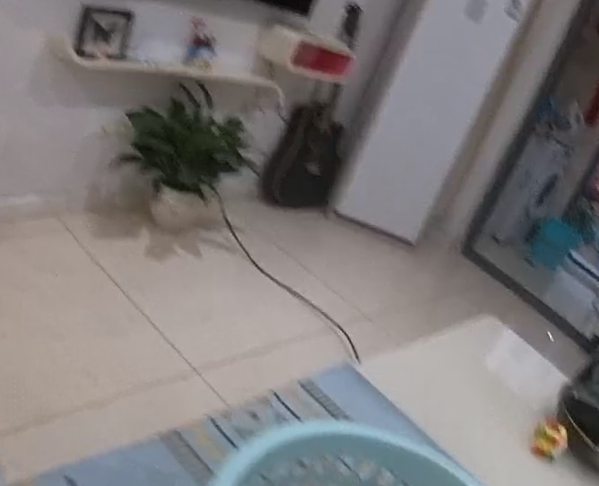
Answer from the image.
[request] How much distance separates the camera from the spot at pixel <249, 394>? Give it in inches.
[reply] It's 55.1 in away.
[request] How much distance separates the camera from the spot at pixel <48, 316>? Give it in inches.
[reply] It's 54.2 in away.
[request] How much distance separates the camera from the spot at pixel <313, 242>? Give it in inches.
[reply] It's 94.9 in away.
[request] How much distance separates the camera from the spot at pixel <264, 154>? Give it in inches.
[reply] It's 98.7 in away.
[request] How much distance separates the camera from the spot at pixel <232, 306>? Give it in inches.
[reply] It's 68.6 in away.
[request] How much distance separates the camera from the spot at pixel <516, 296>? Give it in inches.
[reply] It's 114.5 in away.
